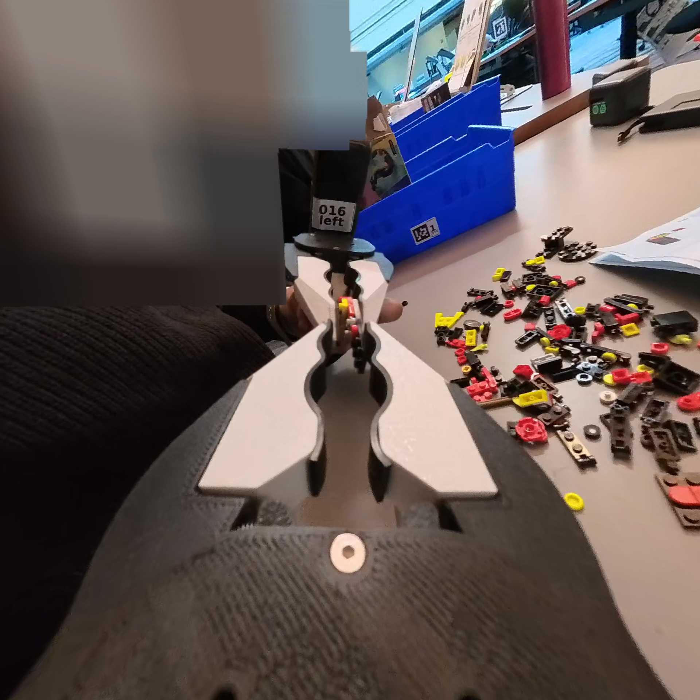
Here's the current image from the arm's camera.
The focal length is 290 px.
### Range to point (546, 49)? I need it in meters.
0.686m

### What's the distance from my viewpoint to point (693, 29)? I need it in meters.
1.842m

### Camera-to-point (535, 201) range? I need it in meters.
0.430m

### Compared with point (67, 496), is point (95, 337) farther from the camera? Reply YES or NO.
YES

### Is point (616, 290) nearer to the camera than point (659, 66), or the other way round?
Point (616, 290)

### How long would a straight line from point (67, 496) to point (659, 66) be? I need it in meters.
4.034m

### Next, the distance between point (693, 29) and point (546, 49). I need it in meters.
2.435m

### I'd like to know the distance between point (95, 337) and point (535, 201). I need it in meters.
0.539m

